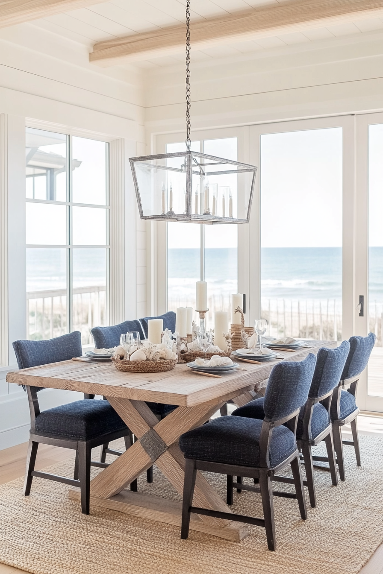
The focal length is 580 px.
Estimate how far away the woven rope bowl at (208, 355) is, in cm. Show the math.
Endpoints: (178, 359), (229, 352)
Real size ~ 28.2 cm
Size in the image = sqrt((229 - 178)**2 + (359 - 352)**2) = 51 px
Depth = focal length * real size / size in the image = 580 * 28.2 / 51 = 320.7 cm
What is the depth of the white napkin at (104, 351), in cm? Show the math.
Endpoints: (90, 350), (114, 349)
Real size ~ 13.3 cm
Size in the image = sqrt((114 - 90)**2 + (350 - 349)**2) = 24 px
Depth = focal length * real size / size in the image = 580 * 13.3 / 24 = 321.4 cm
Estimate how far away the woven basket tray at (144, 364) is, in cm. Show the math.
Endpoints: (113, 363), (176, 365)
Real size ~ 30.8 cm
Size in the image = sqrt((176 - 113)**2 + (365 - 363)**2) = 63 px
Depth = focal length * real size / size in the image = 580 * 30.8 / 63 = 283.6 cm
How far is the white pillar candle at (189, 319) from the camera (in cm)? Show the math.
Endpoints: (189, 307), (189, 334)
Real size ~ 16.3 cm
Size in the image = 334 - 307 = 27 px
Depth = focal length * real size / size in the image = 580 * 16.3 / 27 = 350.1 cm
